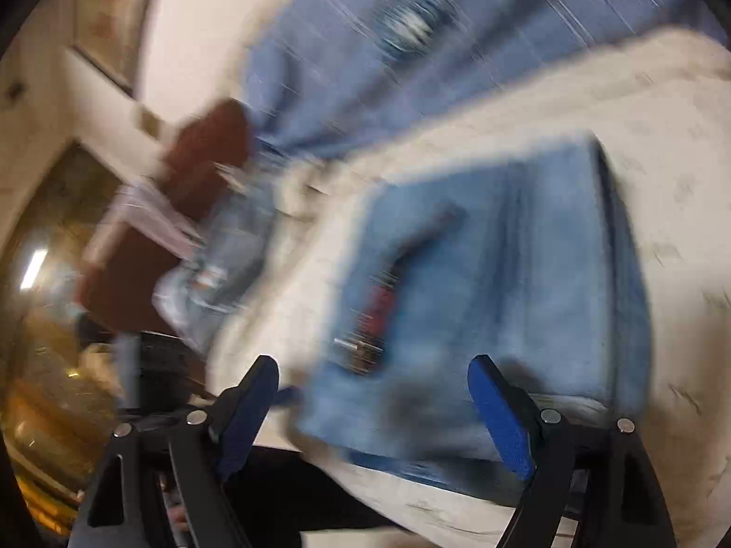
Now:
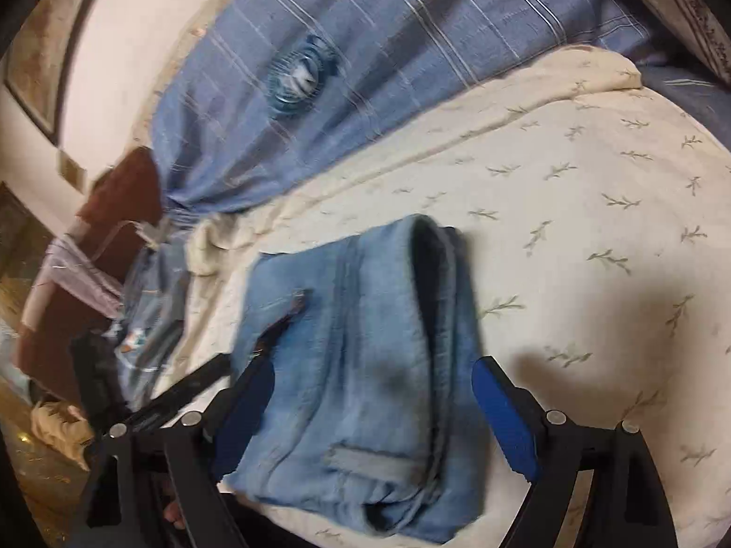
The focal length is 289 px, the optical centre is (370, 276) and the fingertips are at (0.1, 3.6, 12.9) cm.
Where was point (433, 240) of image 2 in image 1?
[605, 170]
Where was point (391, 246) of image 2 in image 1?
[576, 163]
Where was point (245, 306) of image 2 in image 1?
[364, 236]
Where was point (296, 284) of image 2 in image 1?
[442, 205]
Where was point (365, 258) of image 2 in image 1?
[541, 176]
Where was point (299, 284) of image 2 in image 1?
[448, 205]
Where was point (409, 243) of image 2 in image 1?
[596, 161]
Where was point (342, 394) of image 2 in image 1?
[501, 325]
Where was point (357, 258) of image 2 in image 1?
[527, 177]
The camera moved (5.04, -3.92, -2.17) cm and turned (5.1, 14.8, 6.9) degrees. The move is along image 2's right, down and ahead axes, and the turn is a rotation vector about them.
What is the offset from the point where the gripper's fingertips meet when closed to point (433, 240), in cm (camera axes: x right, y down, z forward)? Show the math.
Match in image 1: (605, 170)
Lens distortion: too large to triangulate
Depth ≈ 16.4 cm
Right of the camera = (x - centre x) · depth / focal length = (433 - 370) · 16.4 / 289 = 3.6 cm
Down from the camera = (y - centre y) · depth / focal length = (240 - 276) · 16.4 / 289 = -2.0 cm
Offset = (right, down, depth) - fingertips = (3.6, -2.0, 16.4) - (0.1, 3.6, 12.9) = (3.5, -5.6, 3.5) cm
Between the fingers? no
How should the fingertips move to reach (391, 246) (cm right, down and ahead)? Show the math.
Match in image 1: (576, 163)
Lens distortion: too large to triangulate
Depth ≈ 15.8 cm
Right of the camera = (x - centre x) · depth / focal length = (391 - 370) · 15.8 / 289 = 1.1 cm
Down from the camera = (y - centre y) · depth / focal length = (246 - 276) · 15.8 / 289 = -1.6 cm
Offset = (right, down, depth) - fingertips = (1.1, -1.6, 15.8) - (0.1, 3.6, 12.9) = (1.0, -5.2, 2.9) cm
Between the fingers? no
